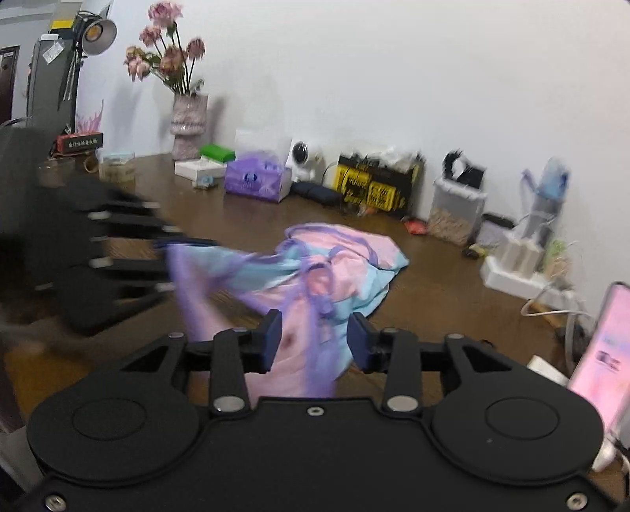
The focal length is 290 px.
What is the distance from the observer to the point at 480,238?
1.929 feet

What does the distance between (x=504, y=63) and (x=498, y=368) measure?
2.411 ft

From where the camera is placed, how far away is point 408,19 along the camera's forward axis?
56.4cm

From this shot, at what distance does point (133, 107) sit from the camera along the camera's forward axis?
4.397 ft

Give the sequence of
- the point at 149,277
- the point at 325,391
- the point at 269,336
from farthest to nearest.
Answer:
the point at 325,391
the point at 149,277
the point at 269,336

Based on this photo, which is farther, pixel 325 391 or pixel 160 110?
pixel 160 110

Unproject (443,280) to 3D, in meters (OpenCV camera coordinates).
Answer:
(0.208, 0.053, 0.442)

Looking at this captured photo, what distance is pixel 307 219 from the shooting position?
0.585m

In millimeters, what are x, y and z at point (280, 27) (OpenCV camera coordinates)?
(-108, -707, 753)

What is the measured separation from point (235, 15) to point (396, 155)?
2.724 ft

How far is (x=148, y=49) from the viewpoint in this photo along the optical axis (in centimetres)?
83.4

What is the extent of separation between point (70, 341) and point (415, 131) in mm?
774

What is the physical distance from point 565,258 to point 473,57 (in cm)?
49.6

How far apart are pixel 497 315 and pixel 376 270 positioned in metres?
0.199

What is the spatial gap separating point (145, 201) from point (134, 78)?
2.997 ft

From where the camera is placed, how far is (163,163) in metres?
0.887

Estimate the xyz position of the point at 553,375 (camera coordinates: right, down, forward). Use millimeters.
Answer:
(251, 134, 211)

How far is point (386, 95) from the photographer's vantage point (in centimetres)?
67.3

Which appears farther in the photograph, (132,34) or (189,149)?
(132,34)

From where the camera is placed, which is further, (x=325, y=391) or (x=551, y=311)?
(x=551, y=311)

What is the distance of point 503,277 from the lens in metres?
0.425

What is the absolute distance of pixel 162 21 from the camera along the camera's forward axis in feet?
1.883

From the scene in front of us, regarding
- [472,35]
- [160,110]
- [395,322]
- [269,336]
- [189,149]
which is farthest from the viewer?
[160,110]
